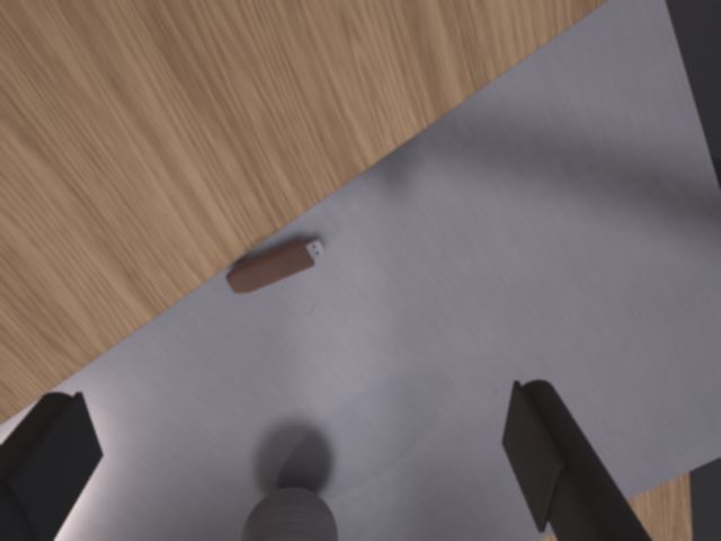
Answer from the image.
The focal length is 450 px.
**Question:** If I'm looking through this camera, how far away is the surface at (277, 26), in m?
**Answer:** Maybe 0.169 meters.

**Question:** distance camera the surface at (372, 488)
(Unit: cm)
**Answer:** Around 29.1 centimeters.

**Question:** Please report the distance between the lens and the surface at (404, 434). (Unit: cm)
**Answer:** Maybe 27.1 centimeters.

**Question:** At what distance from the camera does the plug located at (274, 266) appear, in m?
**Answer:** Roughly 0.204 meters.

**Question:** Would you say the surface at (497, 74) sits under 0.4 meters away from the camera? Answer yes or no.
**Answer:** yes

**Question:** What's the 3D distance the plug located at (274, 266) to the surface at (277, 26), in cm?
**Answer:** Around 9.7 centimeters.

